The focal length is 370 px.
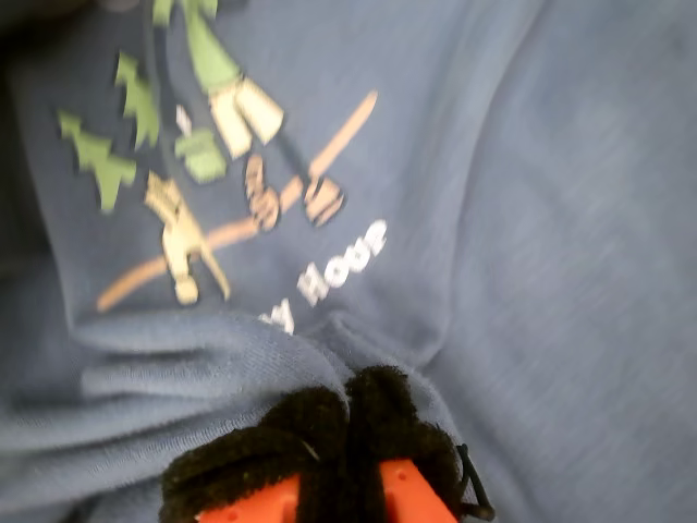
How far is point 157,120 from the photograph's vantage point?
0.140 m

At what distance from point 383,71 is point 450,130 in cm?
3.1

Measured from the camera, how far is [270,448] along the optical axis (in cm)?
7.9

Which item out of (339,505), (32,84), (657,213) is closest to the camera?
(339,505)

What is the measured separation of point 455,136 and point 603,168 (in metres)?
0.043

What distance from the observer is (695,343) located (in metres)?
0.096

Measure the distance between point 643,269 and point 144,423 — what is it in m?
0.160

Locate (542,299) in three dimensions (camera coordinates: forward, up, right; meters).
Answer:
(0.110, -0.011, 0.067)

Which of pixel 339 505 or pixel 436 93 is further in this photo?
pixel 436 93

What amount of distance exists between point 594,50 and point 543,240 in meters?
0.058

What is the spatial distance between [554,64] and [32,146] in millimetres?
191

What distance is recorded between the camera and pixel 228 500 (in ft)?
0.235

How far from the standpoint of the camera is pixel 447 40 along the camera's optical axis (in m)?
0.116

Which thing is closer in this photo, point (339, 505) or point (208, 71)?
point (339, 505)

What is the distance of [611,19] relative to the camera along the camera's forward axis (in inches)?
4.24

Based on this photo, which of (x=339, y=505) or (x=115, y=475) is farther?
(x=115, y=475)

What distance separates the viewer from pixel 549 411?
0.105 m

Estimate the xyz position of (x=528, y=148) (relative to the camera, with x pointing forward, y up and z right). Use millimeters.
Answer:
(112, 34, 64)

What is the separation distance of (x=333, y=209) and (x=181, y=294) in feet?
0.207

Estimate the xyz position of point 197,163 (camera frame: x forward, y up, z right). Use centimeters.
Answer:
(13.6, 3.5, -4.4)

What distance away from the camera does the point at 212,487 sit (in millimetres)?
73

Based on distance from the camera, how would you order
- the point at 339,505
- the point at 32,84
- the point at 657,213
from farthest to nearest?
the point at 32,84 → the point at 657,213 → the point at 339,505

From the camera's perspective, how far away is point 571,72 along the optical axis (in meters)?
0.111
